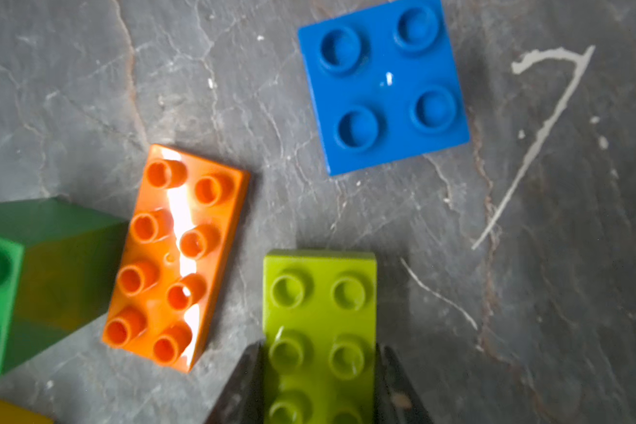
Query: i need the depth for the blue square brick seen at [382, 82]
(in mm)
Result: That's 72 millimeters.
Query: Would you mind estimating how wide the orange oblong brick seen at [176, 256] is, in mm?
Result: Maybe 33 millimeters.
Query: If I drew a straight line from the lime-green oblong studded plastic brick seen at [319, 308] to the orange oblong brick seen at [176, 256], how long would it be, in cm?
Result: Straight line: 5.1 centimeters.
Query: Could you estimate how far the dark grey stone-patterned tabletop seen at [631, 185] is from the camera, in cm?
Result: Around 10.1 centimeters.
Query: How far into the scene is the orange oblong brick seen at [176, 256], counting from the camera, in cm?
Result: Around 10.5 centimeters.
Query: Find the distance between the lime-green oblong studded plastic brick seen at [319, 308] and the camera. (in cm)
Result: Its depth is about 8.6 centimeters.
